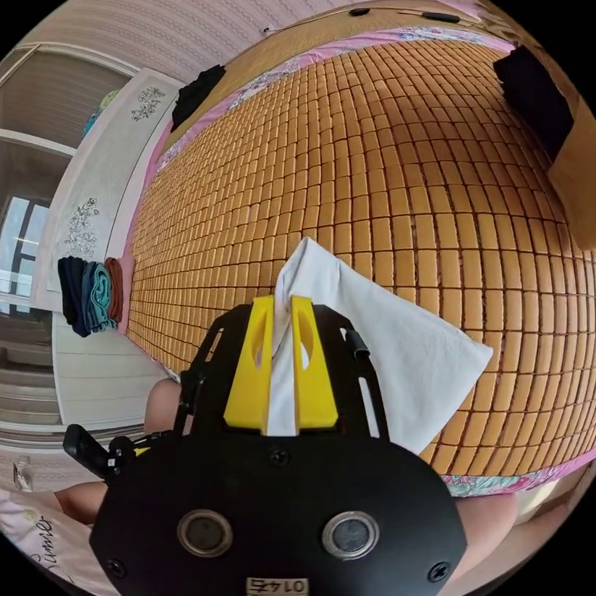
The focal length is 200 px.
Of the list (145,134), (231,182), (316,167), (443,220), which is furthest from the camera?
(145,134)

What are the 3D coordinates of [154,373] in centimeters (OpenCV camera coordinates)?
(-106.6, 57.1, 123.8)

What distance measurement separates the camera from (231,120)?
48.4cm

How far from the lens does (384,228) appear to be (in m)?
0.225

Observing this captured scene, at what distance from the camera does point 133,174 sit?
2.839 feet

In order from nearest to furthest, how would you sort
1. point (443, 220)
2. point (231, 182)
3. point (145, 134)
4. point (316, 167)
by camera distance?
point (443, 220)
point (316, 167)
point (231, 182)
point (145, 134)

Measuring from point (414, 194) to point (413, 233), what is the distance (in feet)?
0.170

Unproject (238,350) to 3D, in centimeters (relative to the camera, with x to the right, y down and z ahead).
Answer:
(-2.5, 2.2, 8.1)

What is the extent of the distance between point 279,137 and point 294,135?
39 mm

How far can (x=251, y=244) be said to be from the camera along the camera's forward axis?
33.6 centimetres

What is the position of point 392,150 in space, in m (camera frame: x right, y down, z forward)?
(0.136, -0.204, 0.226)

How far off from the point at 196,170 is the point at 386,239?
609 millimetres

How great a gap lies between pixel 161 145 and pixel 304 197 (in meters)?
1.384

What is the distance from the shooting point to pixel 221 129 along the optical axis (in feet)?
1.643

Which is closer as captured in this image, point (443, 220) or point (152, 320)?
point (443, 220)

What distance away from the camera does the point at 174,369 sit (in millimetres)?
418

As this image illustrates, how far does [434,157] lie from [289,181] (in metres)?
0.225

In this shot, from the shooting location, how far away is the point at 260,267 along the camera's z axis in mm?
318

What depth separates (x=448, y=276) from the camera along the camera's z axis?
0.183 metres

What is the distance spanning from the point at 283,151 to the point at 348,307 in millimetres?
317

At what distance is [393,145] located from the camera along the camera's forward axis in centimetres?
22.7

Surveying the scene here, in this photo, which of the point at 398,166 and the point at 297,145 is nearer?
the point at 398,166
